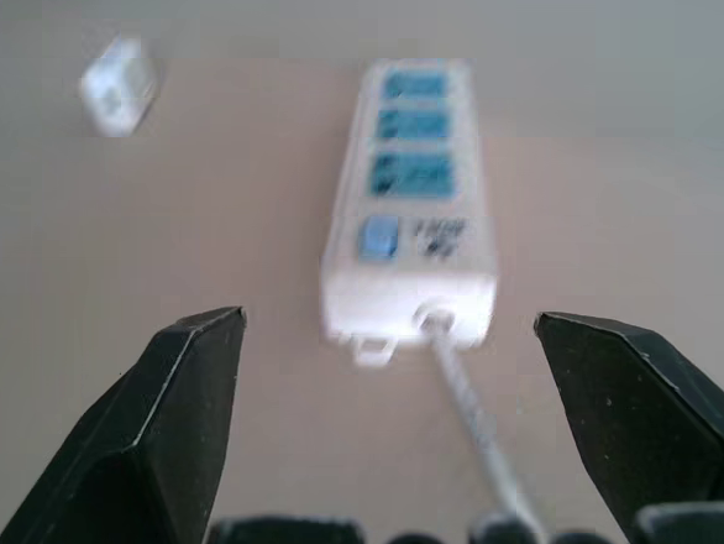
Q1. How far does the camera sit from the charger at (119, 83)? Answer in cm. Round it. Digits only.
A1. 29

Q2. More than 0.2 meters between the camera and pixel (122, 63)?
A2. yes

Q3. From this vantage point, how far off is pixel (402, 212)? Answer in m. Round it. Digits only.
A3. 0.20

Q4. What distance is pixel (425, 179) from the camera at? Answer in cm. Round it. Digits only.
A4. 21

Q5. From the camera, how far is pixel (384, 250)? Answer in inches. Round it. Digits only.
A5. 7

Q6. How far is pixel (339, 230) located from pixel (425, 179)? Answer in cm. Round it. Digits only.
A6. 5

